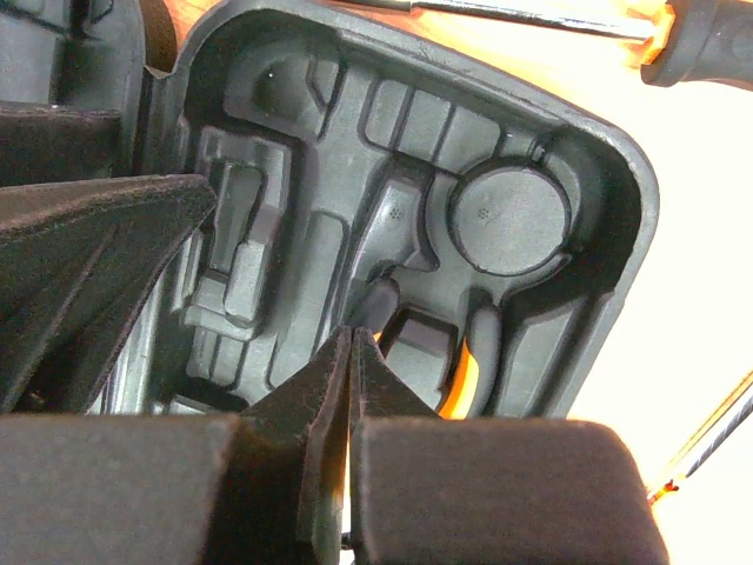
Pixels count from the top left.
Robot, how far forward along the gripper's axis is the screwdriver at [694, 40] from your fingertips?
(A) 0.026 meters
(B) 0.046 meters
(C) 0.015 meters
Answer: (B) 0.046 meters
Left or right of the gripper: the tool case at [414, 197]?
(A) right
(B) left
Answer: (A) right
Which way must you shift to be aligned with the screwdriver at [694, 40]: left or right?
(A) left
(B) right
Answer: (B) right
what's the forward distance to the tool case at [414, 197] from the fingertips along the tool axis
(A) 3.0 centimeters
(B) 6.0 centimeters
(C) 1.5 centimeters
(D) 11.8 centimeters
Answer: (A) 3.0 centimeters
